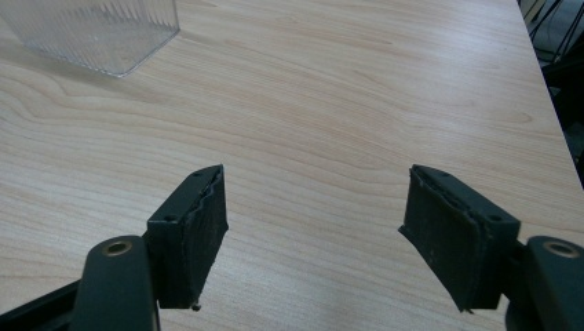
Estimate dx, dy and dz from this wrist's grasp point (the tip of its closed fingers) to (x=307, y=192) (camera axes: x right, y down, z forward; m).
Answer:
(0.001, 0.009, 0.062)

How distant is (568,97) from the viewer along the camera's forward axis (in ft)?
3.096

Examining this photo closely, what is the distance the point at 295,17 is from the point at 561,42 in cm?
153.9

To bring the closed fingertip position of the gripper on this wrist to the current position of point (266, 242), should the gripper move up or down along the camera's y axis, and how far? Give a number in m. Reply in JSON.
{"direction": "down", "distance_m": 0.033}

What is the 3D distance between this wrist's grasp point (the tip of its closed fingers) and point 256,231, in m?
0.060

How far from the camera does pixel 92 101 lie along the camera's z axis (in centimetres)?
20.7

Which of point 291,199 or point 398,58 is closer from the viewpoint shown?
point 291,199

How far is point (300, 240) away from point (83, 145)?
14.5cm

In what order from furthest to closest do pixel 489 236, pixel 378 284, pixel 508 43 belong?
pixel 508 43
pixel 378 284
pixel 489 236

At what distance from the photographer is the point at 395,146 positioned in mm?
200

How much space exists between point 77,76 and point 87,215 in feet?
0.410

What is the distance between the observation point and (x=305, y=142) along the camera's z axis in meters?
0.197

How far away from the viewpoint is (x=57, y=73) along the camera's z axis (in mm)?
221

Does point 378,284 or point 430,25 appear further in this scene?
point 430,25

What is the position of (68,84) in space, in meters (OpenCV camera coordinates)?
(-0.162, -0.058, 0.215)

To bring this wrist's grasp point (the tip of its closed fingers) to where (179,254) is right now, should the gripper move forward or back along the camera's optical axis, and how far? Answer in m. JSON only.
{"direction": "back", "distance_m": 0.044}

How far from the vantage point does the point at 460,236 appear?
73 millimetres

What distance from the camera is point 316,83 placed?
9.24 inches

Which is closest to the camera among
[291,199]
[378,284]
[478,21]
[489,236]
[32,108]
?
[489,236]

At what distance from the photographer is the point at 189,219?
70 millimetres

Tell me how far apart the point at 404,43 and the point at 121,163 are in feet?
0.842

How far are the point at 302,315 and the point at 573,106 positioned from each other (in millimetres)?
1240

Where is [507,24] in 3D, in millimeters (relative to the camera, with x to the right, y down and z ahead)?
(230, -150, 316)

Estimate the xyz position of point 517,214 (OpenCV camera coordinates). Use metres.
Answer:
(0.132, 0.029, 0.174)

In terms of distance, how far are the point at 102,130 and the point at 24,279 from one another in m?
0.093

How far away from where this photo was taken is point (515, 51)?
28.5cm

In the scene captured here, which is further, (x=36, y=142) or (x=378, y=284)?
(x=36, y=142)
